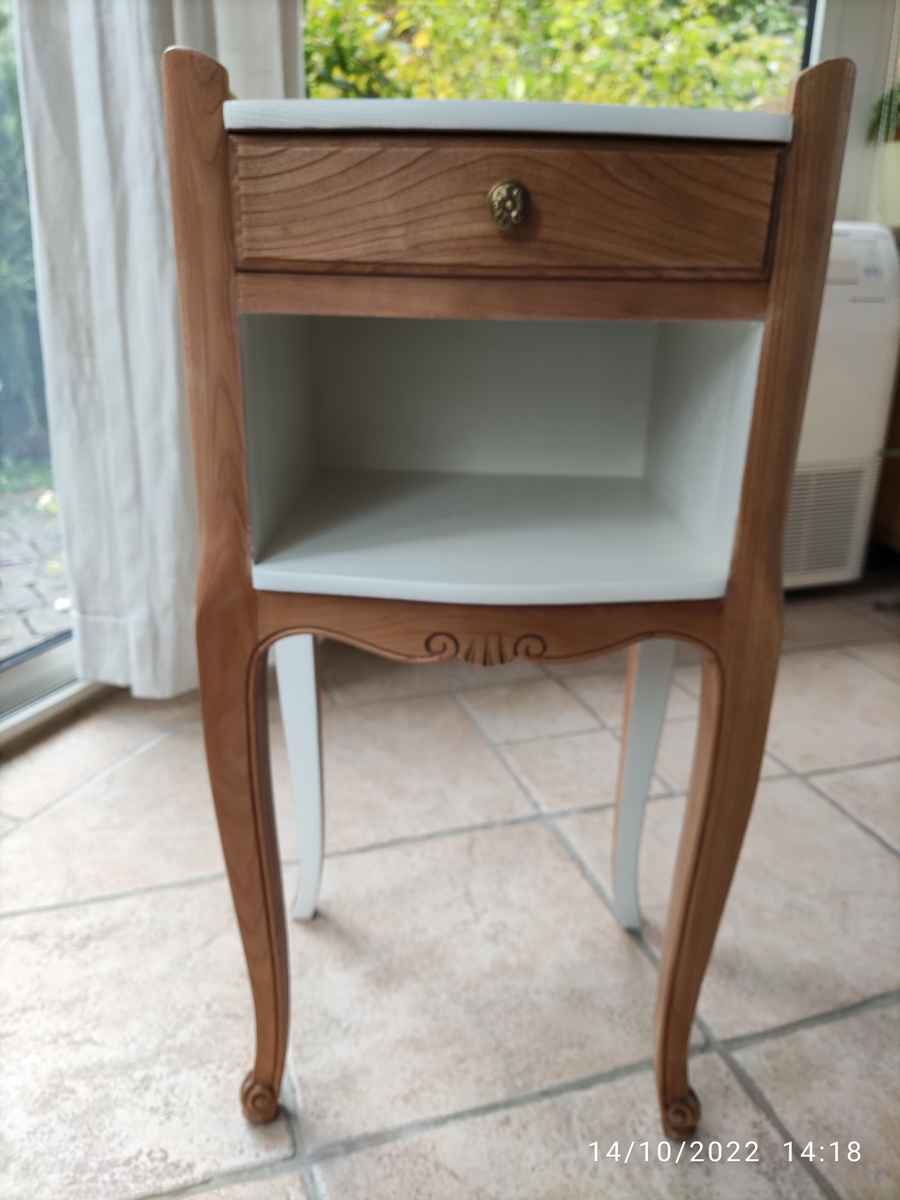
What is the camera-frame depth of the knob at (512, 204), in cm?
42.4
